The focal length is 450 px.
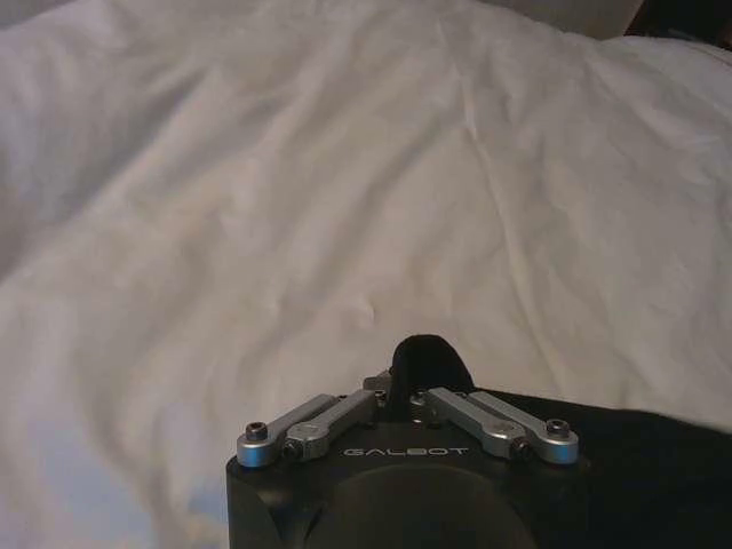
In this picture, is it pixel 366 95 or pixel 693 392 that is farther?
pixel 366 95

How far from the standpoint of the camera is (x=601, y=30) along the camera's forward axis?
2.877 metres

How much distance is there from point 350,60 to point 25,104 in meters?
0.376

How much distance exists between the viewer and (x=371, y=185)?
1.227 feet

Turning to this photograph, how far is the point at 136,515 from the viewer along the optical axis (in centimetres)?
16.9

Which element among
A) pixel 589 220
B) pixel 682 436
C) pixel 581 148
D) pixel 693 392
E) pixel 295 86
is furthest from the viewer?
pixel 581 148

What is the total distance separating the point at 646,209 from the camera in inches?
18.72

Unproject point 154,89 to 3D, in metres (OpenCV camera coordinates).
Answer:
(-0.179, -0.160, 0.379)

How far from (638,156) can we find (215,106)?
0.527 metres

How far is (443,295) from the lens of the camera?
0.990 ft

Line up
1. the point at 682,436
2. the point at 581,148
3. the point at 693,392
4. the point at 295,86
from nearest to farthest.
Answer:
the point at 682,436 → the point at 693,392 → the point at 295,86 → the point at 581,148

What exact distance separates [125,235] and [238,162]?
111mm

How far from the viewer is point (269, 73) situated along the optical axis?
479 mm

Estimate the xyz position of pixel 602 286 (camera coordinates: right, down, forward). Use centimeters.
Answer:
(18.6, 0.5, 35.6)

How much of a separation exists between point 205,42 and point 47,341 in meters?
0.391

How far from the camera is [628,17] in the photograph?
111.66 inches

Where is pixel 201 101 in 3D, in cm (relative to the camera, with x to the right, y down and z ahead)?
(-14.7, -15.9, 39.9)

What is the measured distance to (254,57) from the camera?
501 mm

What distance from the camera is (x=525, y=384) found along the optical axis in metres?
0.264

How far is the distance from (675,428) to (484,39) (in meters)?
0.810

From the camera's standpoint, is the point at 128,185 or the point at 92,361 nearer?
the point at 92,361

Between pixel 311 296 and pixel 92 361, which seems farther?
pixel 311 296

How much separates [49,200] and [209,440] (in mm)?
200
